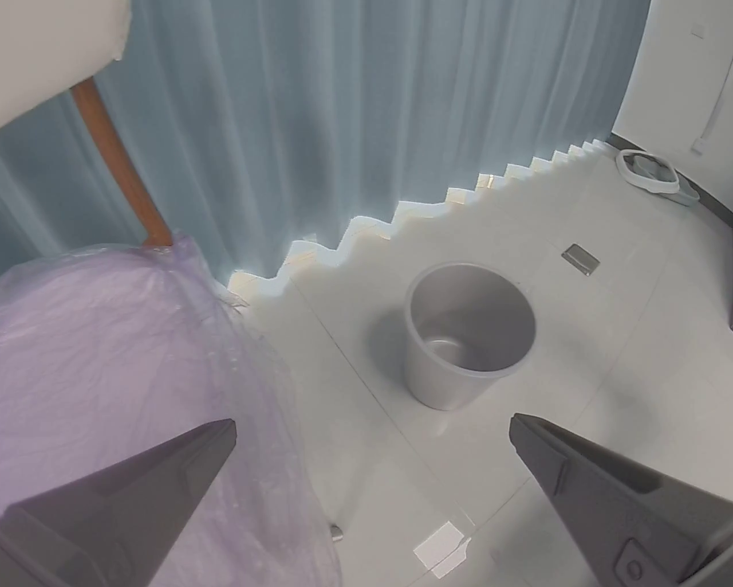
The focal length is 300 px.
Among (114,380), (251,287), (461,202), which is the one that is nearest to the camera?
(114,380)

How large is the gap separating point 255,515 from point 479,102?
1.06 meters

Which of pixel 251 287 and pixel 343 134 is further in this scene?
pixel 251 287

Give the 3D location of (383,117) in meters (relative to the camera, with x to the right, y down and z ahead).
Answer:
(0.044, -0.442, 0.673)

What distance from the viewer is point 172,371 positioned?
178mm

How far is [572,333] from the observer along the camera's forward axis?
0.70 meters

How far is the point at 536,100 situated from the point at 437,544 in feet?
4.53

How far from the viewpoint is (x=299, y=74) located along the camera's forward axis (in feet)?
1.60

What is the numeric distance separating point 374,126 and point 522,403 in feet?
2.49

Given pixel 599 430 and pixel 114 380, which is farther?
pixel 599 430

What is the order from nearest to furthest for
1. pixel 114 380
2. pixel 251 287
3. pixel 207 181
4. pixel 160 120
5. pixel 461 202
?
1. pixel 114 380
2. pixel 160 120
3. pixel 207 181
4. pixel 251 287
5. pixel 461 202

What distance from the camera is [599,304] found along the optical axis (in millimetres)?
753

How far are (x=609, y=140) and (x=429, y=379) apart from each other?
2129mm

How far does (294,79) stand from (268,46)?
3.39 inches

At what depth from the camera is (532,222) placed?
3.216 feet

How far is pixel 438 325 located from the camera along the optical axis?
66.3 centimetres

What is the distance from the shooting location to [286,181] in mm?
690

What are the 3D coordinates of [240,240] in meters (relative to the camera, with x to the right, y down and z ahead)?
(-0.302, -0.124, 0.668)

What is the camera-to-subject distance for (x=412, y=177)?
910 mm

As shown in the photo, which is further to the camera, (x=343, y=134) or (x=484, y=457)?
(x=343, y=134)

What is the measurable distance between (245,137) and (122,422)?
0.51m

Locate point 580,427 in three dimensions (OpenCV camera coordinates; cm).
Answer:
(48.2, 30.9, 55.0)

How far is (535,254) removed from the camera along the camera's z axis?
2.885 ft
